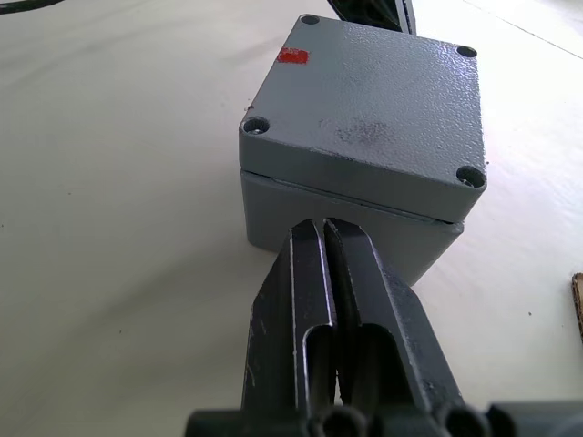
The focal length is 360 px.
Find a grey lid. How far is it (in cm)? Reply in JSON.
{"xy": [373, 122], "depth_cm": 10.3}
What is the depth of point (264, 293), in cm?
7.4
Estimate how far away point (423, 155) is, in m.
0.096
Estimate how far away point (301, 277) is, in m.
0.071
